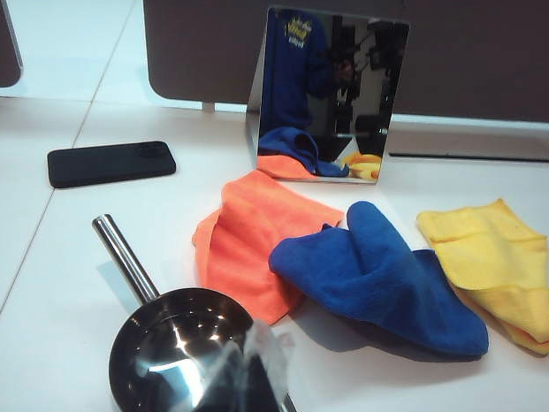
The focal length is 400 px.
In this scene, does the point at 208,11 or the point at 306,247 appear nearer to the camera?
the point at 306,247

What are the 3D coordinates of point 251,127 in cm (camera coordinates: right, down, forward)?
(-4.1, -13.8, 71.0)

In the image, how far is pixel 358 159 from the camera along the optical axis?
0.615 meters

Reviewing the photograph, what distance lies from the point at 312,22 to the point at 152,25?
268 millimetres

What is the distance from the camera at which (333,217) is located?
54.6cm

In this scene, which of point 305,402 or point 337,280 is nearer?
point 305,402

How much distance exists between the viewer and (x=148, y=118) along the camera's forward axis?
0.704m

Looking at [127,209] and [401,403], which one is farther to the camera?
[127,209]

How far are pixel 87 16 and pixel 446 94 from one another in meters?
0.926

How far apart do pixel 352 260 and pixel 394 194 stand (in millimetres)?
251

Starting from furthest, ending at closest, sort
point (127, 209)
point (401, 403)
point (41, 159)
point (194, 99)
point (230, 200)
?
point (194, 99) → point (41, 159) → point (127, 209) → point (230, 200) → point (401, 403)

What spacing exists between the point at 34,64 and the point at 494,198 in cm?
89.3

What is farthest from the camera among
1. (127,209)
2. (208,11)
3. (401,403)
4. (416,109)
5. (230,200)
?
(416,109)

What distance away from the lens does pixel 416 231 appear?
1.827 feet

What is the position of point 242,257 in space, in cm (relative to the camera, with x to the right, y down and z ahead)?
(-3.6, 5.9, 45.8)

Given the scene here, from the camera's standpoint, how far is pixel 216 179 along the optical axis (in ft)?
1.942

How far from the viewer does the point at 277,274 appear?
1.409 ft

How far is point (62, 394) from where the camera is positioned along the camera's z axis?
0.330m

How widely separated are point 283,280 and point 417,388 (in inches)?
6.42

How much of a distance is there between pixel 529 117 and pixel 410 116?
26.5cm

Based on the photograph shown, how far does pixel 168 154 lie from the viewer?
607 millimetres

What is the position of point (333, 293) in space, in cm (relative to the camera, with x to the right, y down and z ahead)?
(5.4, 7.9, 36.2)

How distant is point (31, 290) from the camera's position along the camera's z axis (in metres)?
0.403
